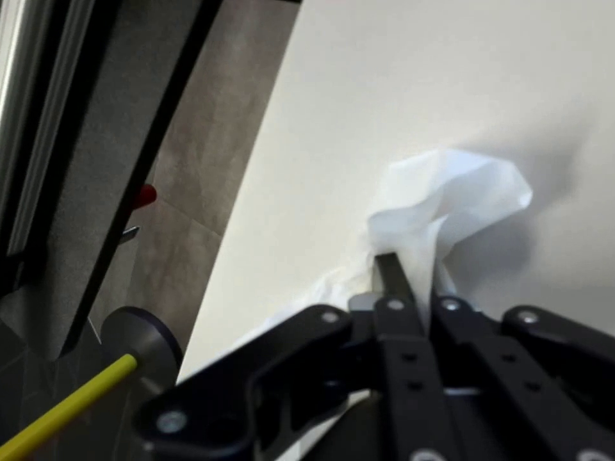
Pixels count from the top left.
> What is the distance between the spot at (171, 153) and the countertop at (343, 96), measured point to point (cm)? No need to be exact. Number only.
131
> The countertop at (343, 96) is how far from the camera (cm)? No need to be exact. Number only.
16
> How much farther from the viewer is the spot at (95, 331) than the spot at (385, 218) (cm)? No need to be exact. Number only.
175
